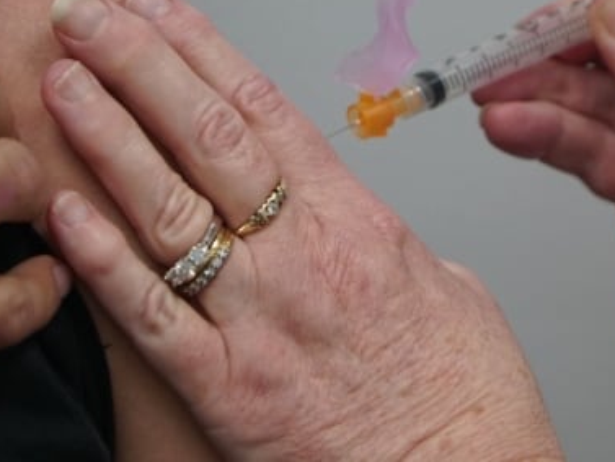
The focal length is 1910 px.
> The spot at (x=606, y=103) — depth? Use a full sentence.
Relative to the camera, the spot at (x=606, y=103) sits at a depth of 51.1 cm.
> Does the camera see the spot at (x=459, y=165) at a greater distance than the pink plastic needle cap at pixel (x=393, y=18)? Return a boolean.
true
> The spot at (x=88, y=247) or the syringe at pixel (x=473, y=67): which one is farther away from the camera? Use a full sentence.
As for the spot at (x=88, y=247) and the syringe at pixel (x=473, y=67), the farther away is the syringe at pixel (x=473, y=67).
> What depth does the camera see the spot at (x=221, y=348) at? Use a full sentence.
Looking through the camera, the spot at (x=221, y=348) is about 39.5 cm away.
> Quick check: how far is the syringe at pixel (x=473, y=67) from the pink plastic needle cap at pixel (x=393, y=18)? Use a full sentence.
The distance from the syringe at pixel (x=473, y=67) to the pink plastic needle cap at pixel (x=393, y=18) is 3.0 cm.
